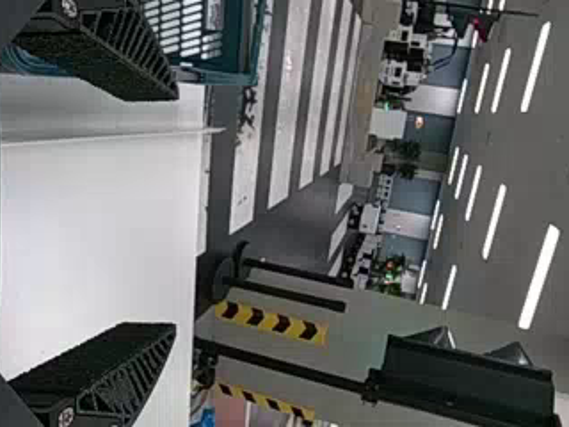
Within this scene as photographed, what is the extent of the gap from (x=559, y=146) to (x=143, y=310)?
4727 mm

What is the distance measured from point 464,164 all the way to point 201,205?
9.268 m

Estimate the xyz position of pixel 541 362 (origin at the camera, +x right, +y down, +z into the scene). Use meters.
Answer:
(1.688, 0.981, 2.371)

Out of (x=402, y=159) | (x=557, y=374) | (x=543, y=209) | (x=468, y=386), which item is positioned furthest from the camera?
(x=402, y=159)

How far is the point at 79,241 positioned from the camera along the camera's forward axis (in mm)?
472

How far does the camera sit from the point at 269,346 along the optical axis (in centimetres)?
267.3

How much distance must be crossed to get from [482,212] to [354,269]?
3745 millimetres

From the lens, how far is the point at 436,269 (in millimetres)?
10570

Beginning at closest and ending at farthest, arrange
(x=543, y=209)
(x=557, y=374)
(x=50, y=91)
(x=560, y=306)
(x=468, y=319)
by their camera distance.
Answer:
(x=50, y=91) → (x=557, y=374) → (x=468, y=319) → (x=560, y=306) → (x=543, y=209)

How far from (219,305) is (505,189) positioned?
16.278 ft

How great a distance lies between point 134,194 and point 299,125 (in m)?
3.405

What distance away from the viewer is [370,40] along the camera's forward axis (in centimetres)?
648.8

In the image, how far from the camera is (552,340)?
2637 mm

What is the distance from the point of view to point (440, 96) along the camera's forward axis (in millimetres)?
13475

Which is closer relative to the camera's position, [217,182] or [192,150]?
[192,150]

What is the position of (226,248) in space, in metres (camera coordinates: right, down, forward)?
(-0.398, 0.243, 2.763)

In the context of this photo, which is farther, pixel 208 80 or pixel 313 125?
pixel 313 125

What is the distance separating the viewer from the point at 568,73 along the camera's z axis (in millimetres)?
4074

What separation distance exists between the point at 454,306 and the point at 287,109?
241.48 inches

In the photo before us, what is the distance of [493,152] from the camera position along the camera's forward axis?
7051mm

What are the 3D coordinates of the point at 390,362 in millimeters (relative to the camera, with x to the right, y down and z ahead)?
(479, 673, 1705)

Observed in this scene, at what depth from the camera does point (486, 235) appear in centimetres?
630.1

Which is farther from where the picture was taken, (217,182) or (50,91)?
(217,182)
